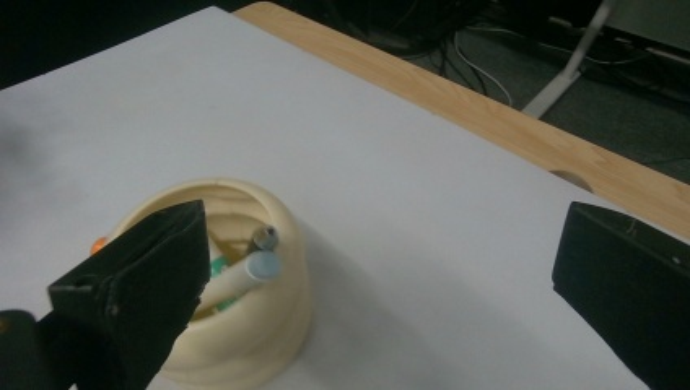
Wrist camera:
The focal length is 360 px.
Input: distance camera the pen at pixel x=241, y=273
No need to be exact. Tell me briefly.
Output: Looks like 149 millimeters.
Input: Check: the spot at pixel x=593, y=294 nearer than 40 millimeters to camera?
Output: no
Input: What's the depth to the spot at pixel x=235, y=164? No need to be exact. Tell me briefly.
Output: About 336 millimeters from the camera.
Input: Estimate depth: the spot at pixel x=109, y=255. No need to be exact. Answer in a sentence.
Output: It's about 61 millimeters away.
Input: Which is nearer to the camera, would you say: the spot at pixel x=370, y=207 or the spot at pixel x=350, y=91? Answer in a sentence.
Output: The spot at pixel x=370, y=207 is nearer.
Input: I need the actual distance from the spot at pixel x=350, y=91 to the pen at pixel x=241, y=273, not the on-screen one. No need to be exact. Tell me briefly.
Output: Close to 307 millimeters.
Input: From this vantage point, how far off is the spot at pixel x=342, y=298? No need to be exact. Tell me briefly.
Output: Around 257 millimeters.
